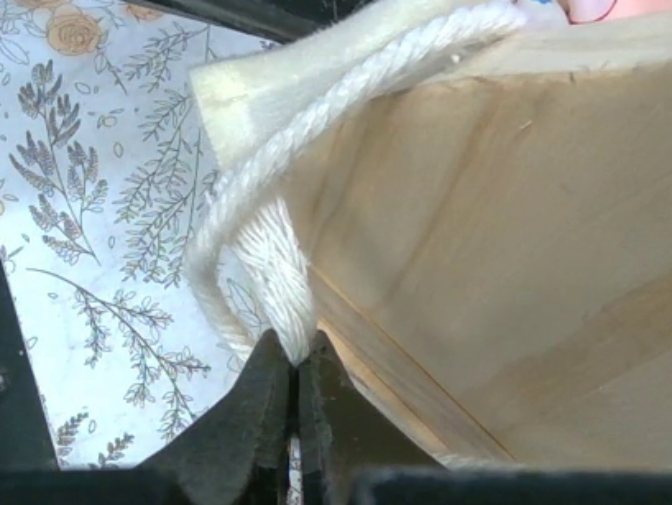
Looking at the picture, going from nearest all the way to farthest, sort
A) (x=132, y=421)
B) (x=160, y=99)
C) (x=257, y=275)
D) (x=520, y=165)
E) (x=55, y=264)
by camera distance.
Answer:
(x=520, y=165), (x=257, y=275), (x=132, y=421), (x=55, y=264), (x=160, y=99)

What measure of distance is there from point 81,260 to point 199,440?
0.230 meters

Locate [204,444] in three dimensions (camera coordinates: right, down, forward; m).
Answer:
(-0.016, 0.023, 0.085)

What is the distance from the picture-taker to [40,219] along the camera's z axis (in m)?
0.302

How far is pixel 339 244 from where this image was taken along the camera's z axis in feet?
0.446

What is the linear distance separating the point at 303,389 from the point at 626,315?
0.157 feet

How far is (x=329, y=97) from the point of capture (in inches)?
3.96

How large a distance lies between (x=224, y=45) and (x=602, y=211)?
0.298 m

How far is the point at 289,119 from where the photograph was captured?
106 mm

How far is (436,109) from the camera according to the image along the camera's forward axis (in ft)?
0.340

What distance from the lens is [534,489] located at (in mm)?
34

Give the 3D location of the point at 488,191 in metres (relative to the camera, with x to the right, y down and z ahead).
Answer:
(0.022, -0.009, 0.106)

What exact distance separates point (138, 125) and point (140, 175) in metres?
0.027

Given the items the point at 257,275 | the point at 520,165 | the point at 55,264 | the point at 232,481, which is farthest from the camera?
the point at 55,264

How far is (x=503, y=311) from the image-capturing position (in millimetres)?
120

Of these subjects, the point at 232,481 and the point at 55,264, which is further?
the point at 55,264

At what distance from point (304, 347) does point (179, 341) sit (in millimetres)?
174

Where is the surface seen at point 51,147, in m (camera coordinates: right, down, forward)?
(-0.130, -0.048, 0.319)

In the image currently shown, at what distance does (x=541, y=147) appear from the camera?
3.73 inches

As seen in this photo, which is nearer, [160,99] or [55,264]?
[55,264]

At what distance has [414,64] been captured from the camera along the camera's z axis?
0.327ft

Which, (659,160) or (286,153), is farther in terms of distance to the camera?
(286,153)

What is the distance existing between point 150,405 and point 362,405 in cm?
19.5
